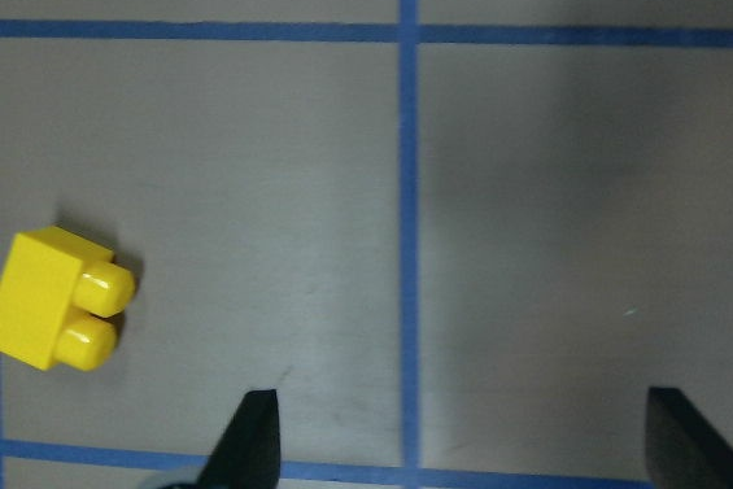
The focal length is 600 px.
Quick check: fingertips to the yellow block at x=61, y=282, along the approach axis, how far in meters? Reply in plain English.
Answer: Still 0.158 m.
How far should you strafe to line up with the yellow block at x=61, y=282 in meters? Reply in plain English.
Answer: 0.204 m to the left to line up with the yellow block at x=61, y=282.
